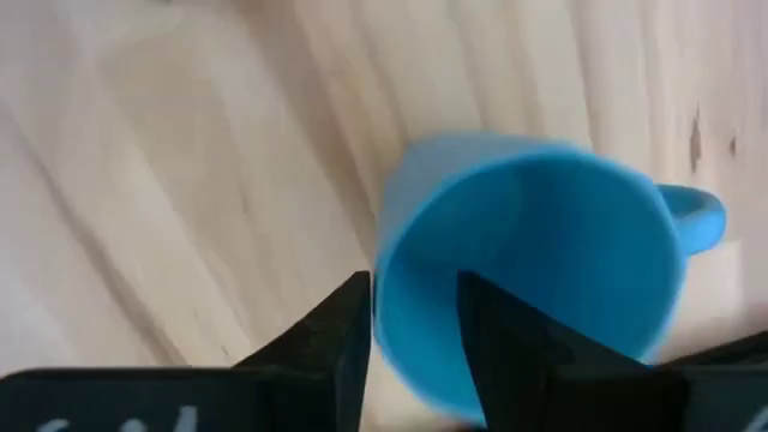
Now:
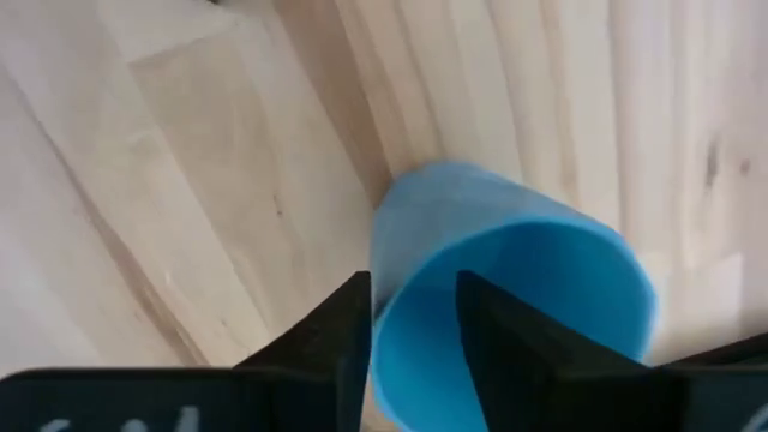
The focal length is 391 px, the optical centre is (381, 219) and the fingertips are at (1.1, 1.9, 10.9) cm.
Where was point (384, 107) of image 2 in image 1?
[343, 93]
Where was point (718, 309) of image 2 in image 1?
[714, 305]
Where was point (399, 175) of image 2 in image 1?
[363, 161]
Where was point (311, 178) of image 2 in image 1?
[276, 172]
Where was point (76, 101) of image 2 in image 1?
[45, 99]
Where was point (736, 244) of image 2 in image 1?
[731, 230]
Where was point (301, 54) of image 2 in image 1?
[258, 46]
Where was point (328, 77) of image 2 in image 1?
[285, 67]
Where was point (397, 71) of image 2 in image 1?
[353, 56]
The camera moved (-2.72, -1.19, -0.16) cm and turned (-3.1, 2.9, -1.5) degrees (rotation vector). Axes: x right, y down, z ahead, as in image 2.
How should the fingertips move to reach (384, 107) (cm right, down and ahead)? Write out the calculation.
Match in image 1: (343, 93)
Lens distortion: small
Without the rotation = (343, 93) rotated by (3.1, -2.9, 1.5) degrees = (326, 67)
Parallax in x = 326 - 384 = -58 px
Pixels from centre = 326 - 381 = -55 px
Depth = (focal length * move right - pixels from centre * move ahead) / parallax = (391 * (-2.72) - (-55) * (-0.16)) / (-58) = (-1063.52 - 8.8) / (-58) = -1072.32 / (-58) = 18.5 cm
Right of the camera = (x - centre x) * depth / focal length = (384 - 381) * 18.5 / 391 = 0.1 cm
Down from the camera = (y - centre y) * depth / focal length = (107 - 219) * 18.5 / 391 = -5.3 cm
Offset = (right, down, depth) - fingertips = (0.1, -5.3, 18.5) - (1.1, 1.9, 10.9) = (-1.0, -7.2, 7.6) cm
If I closed now, would that point be between the fingertips? no
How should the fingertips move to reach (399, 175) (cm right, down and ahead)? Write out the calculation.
Match in image 1: (363, 161)
Lens distortion: small
Without the rotation = (363, 161) rotated by (3.1, -2.9, 1.5) degrees = (345, 138)
Parallax in x = 345 - 399 = -54 px
Pixels from centre = 345 - 381 = -36 px
Depth = (focal length * move right - pixels from centre * move ahead) / parallax = (391 * (-2.72) - (-36) * (-0.16)) / (-54) = (-1063.52 - 5.76) / (-54) = -1069.28 / (-54) = 19.8 cm
Right of the camera = (x - centre x) * depth / focal length = (399 - 381) * 19.8 / 391 = 0.9 cm
Down from the camera = (y - centre y) * depth / focal length = (175 - 219) * 19.8 / 391 = -2.2 cm
Offset = (right, down, depth) - fingertips = (0.9, -2.2, 19.8) - (1.1, 1.9, 10.9) = (-0.2, -4.1, 8.9) cm
If I closed now, would that point be between the fingertips? no
